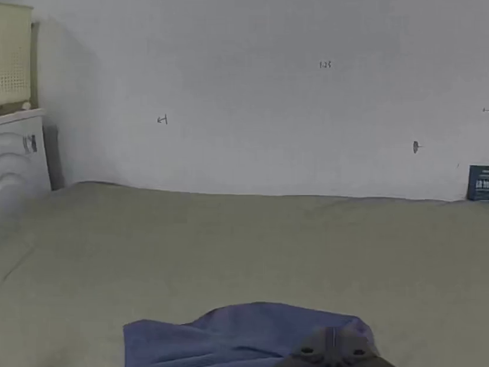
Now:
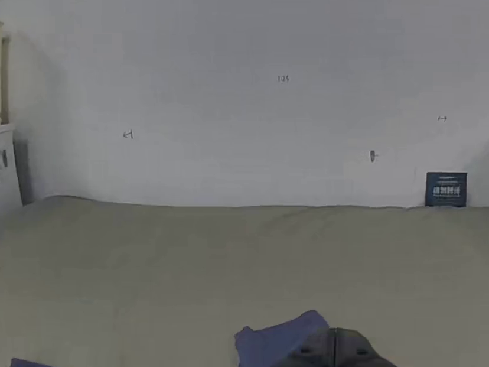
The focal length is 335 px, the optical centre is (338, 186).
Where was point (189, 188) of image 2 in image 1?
[223, 176]
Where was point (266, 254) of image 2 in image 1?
[305, 246]
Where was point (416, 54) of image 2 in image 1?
[460, 43]
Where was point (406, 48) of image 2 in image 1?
[449, 37]
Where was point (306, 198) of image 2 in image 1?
[344, 189]
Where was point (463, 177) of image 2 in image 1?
out of view
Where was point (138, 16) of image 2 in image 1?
[172, 0]
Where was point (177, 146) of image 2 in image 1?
[212, 133]
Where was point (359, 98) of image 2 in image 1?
[401, 87]
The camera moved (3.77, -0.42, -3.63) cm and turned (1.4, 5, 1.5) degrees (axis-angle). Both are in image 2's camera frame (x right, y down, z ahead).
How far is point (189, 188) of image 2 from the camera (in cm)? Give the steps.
Same point in image 1: (223, 176)
Lens distortion: too large to triangulate
Estimated depth ~ 122.7 cm
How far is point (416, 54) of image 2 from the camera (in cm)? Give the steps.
Same point in image 1: (460, 43)
Lens distortion: too large to triangulate
Estimated depth ~ 116.9 cm
